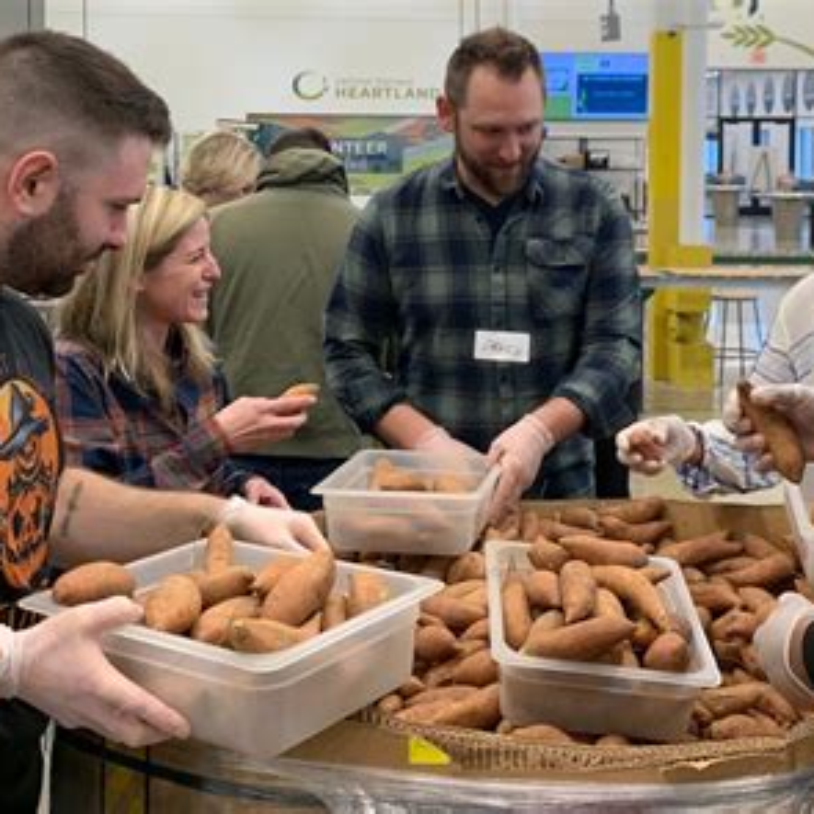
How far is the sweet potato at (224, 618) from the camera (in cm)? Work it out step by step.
Endpoints: (197, 640), (249, 596)
Physical span ~ 6.6 cm
Span in the image = sqrt((249 - 197)**2 + (640 - 596)**2) = 68 px
Focal length ~ 1260 px
Distance from the camera = focal length * physical span / span in the image = 1260 * 6.6 / 68 = 122.3 cm
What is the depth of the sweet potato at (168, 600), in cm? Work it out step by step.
Endpoints: (141, 602), (202, 602)
Physical span ~ 6.0 cm
Span in the image = 202 - 141 = 61 px
Distance from the camera = focal length * physical span / span in the image = 1260 * 6.0 / 61 = 123.9 cm
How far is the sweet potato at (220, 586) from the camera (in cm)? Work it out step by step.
Endpoints: (200, 591), (254, 574)
Physical span ~ 5.9 cm
Span in the image = sqrt((254 - 200)**2 + (591 - 574)**2) = 57 px
Distance from the camera = focal length * physical span / span in the image = 1260 * 5.9 / 57 = 130.4 cm
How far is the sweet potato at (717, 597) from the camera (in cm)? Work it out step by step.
Endpoints: (692, 597), (739, 597)
Physical span ~ 6.1 cm
Span in the image = 739 - 692 = 47 px
Distance from the camera = focal length * physical span / span in the image = 1260 * 6.1 / 47 = 163.5 cm
